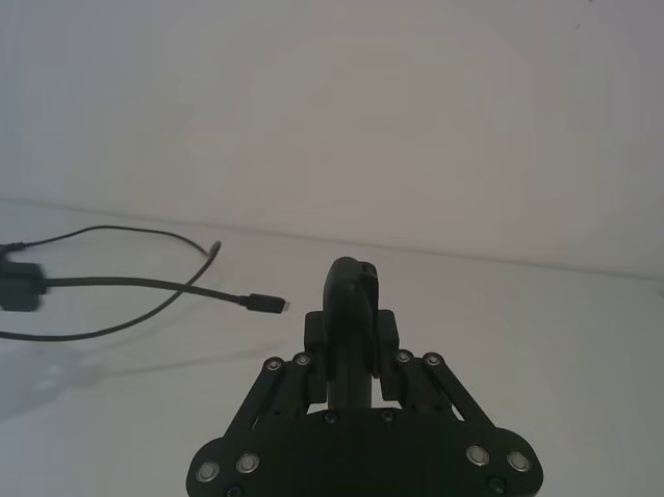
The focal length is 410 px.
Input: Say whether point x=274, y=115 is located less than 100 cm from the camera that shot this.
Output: Yes.
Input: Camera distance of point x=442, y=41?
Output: 49.6 cm.
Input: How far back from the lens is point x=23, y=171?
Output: 69.7 cm.
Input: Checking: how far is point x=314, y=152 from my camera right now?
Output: 59.8 cm.
